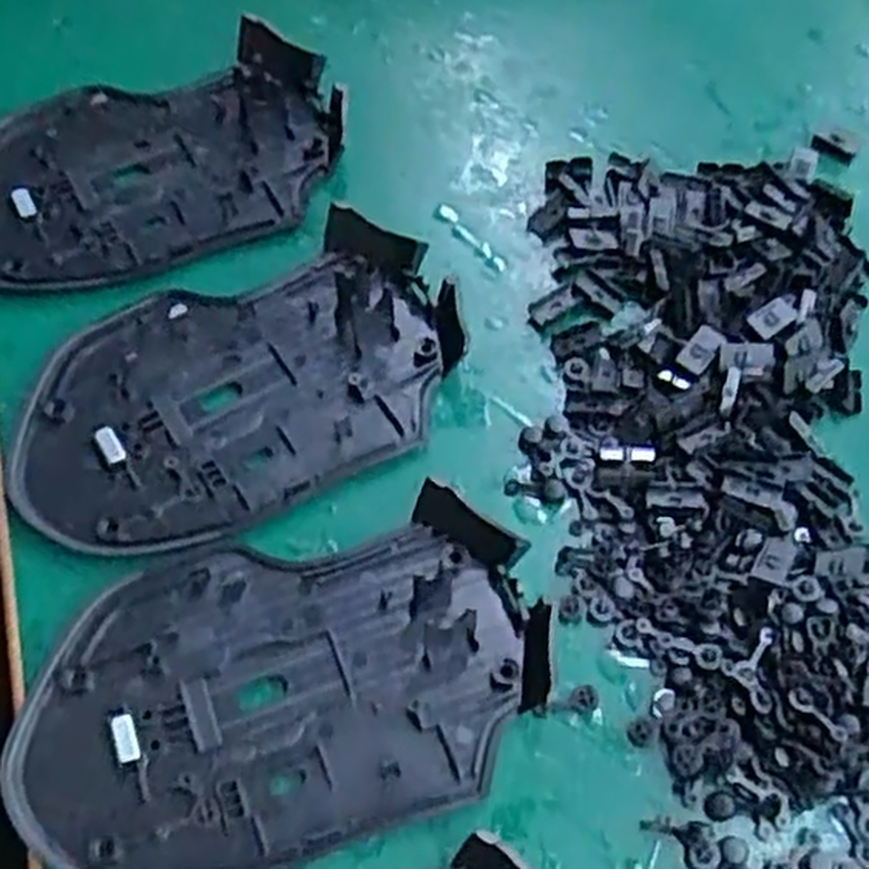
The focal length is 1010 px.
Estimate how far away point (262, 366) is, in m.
0.252
